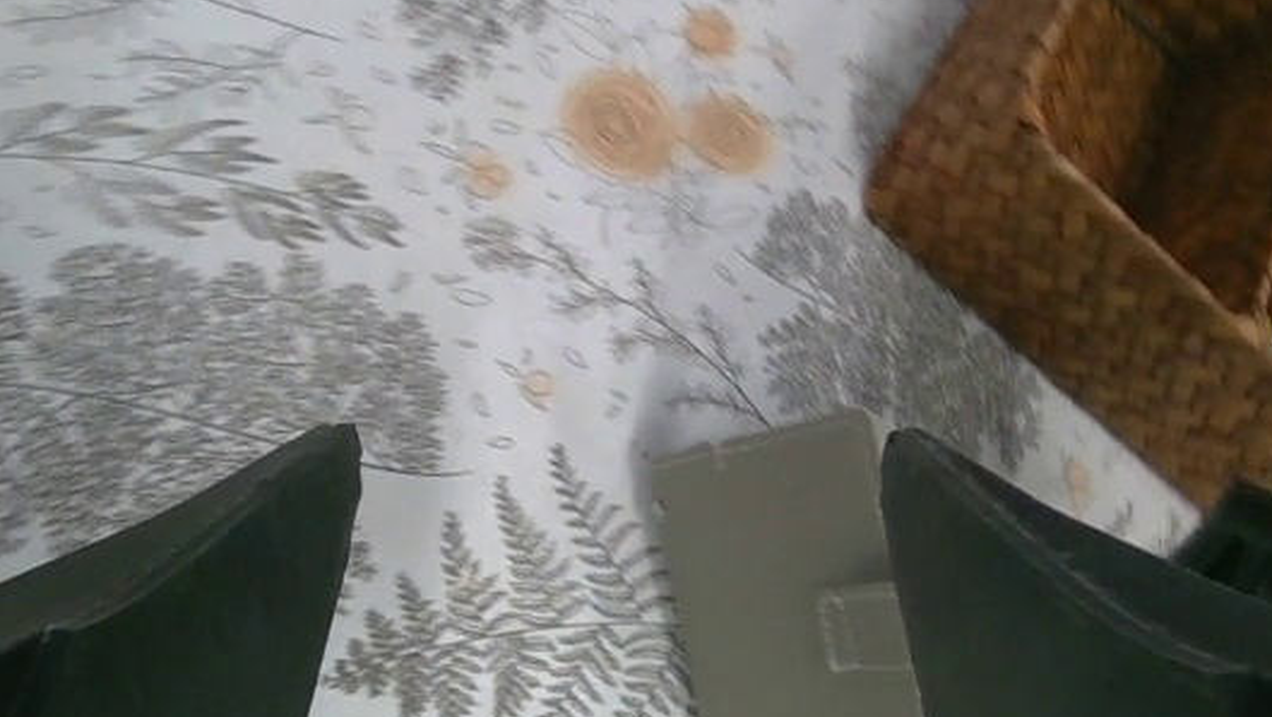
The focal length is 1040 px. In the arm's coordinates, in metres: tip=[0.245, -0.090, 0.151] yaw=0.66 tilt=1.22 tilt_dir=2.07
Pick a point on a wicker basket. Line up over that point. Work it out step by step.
Wicker basket: at (1189, 145)
Where the gripper would land: (411, 544)
Gap right in the image ≈ 0.305 m
Gap up in the image ≈ 0.172 m
Image right, in the arm's axes = (cos(yaw), sin(yaw)) = (cos(0.66), sin(0.66)) = (0.790, 0.613)
Image up, in the arm's axes = (-sin(yaw), cos(yaw)) = (-0.613, 0.790)
Move = gap right × image right + gap up × image up = 0.305 × (0.790, 0.613) + 0.172 × (-0.613, 0.790) = (0.136, 0.323) m
Goal = tip + move = (0.245, -0.090) + (0.136, 0.323) = (0.381, 0.233) m
Distance to move = √(0.136² + 0.323²) = 0.350 m
Lined up already (within 0.02 m)? 0.350 ≥ 0.02, so no
